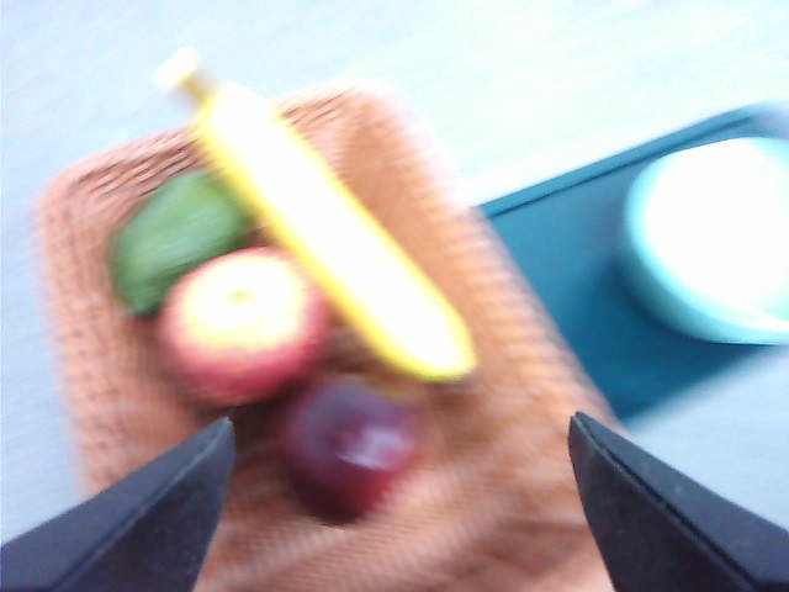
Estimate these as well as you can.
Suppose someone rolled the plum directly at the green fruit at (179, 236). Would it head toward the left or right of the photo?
left
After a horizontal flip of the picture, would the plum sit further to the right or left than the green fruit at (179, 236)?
left
